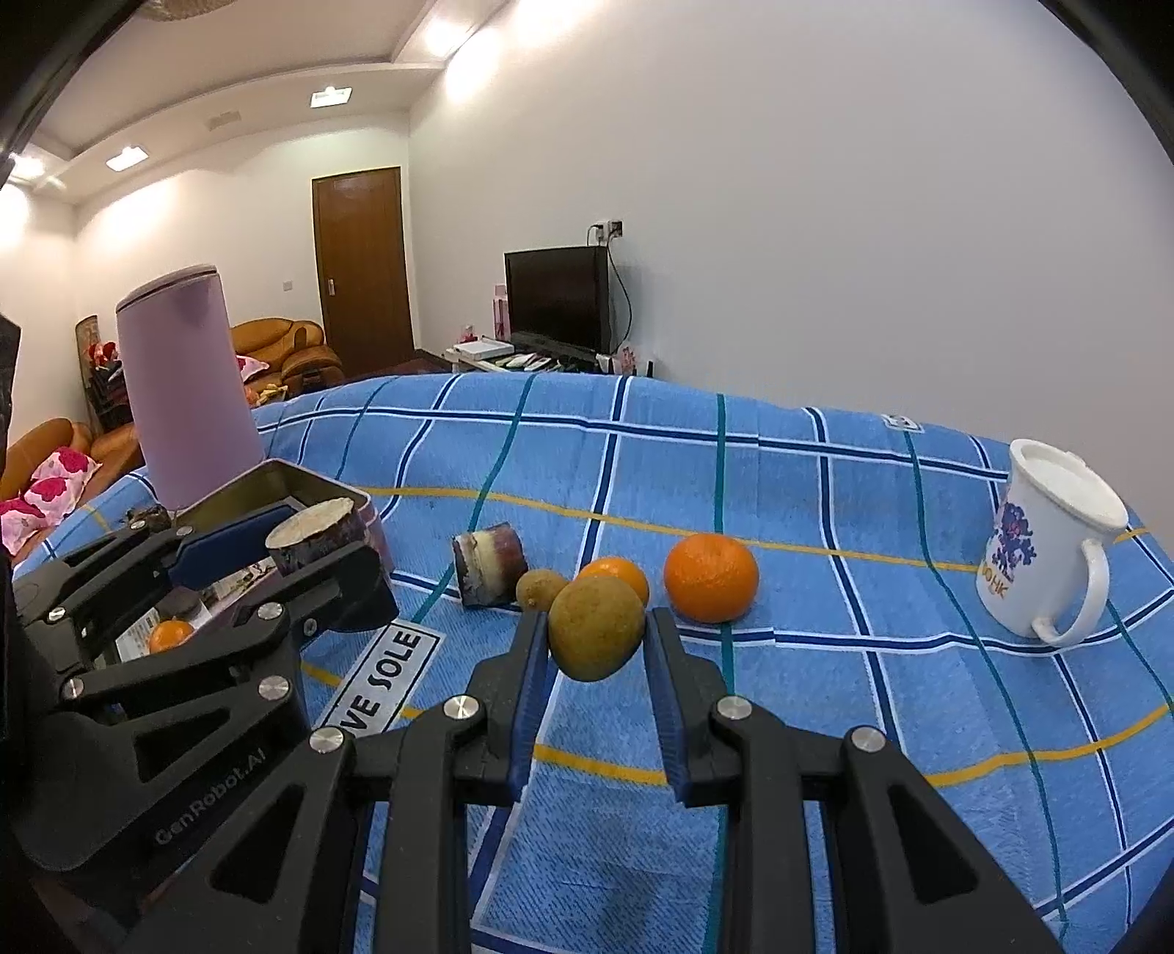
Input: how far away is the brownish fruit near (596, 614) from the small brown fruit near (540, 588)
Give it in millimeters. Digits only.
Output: 107
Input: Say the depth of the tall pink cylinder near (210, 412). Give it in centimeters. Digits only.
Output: 29.3
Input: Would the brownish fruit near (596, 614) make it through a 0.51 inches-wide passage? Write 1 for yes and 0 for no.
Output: 0
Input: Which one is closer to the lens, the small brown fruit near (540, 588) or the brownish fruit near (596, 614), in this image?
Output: brownish fruit
